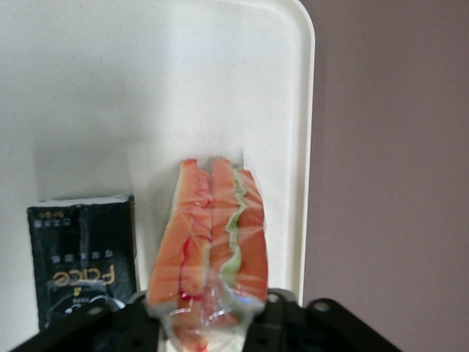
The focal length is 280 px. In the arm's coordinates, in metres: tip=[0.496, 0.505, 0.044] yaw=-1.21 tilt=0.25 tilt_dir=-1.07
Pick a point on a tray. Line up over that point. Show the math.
Tray: at (146, 88)
Going straight down, the gripper lands at: (220, 273)
Error right in the picture: about -0.036 m
Error up in the picture: about 0.109 m
Picture right, in the arm's axes = (cos(yaw), sin(yaw)) = (cos(-1.21), sin(-1.21)) = (0.353, -0.936)
Picture up, in the arm's axes = (-sin(yaw), cos(yaw)) = (0.936, 0.353)
Move = error right * picture right + error up * picture up = -0.036 * (0.353, -0.936) + 0.109 * (0.936, 0.353) = (0.089, 0.072) m
Target = tip + move = (0.496, 0.505) + (0.089, 0.072) = (0.585, 0.577) m
Distance to move = sqrt(0.089^2 + 0.072^2) = 0.114 m
Lined up before the move (within 0.02 m)? 0.114 >= 0.02, so no
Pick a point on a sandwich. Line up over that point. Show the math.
Sandwich: at (212, 226)
Going straight down, the gripper lands at: (220, 273)
Error right in the picture: about -0.006 m
Error up in the picture: about 0.032 m
Picture right, in the arm's axes = (cos(yaw), sin(yaw)) = (cos(-1.21), sin(-1.21)) = (0.353, -0.936)
Picture up, in the arm's axes = (-sin(yaw), cos(yaw)) = (0.936, 0.353)
Move = error right * picture right + error up * picture up = -0.006 * (0.353, -0.936) + 0.032 * (0.936, 0.353) = (0.028, 0.017) m
Target = tip + move = (0.496, 0.505) + (0.028, 0.017) = (0.524, 0.522) m
Distance to move = sqrt(0.028^2 + 0.017^2) = 0.033 m
Lined up before the move (within 0.02 m)? 0.033 >= 0.02, so no
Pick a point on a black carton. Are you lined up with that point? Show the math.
Black carton: at (85, 256)
Going straight down, the gripper lands at: (220, 273)
Error right in the picture: about -0.072 m
Error up in the picture: about 0.010 m
Picture right, in the arm's axes = (cos(yaw), sin(yaw)) = (cos(-1.21), sin(-1.21)) = (0.353, -0.936)
Picture up, in the arm's axes = (-sin(yaw), cos(yaw)) = (0.936, 0.353)
Move = error right * picture right + error up * picture up = -0.072 * (0.353, -0.936) + 0.010 * (0.936, 0.353) = (-0.016, 0.071) m
Target = tip + move = (0.496, 0.505) + (-0.016, 0.071) = (0.480, 0.576) m
Distance to move = sqrt((-0.016)^2 + 0.071^2) = 0.073 m
Lined up (within 0.02 m)? 0.073 >= 0.02, so no
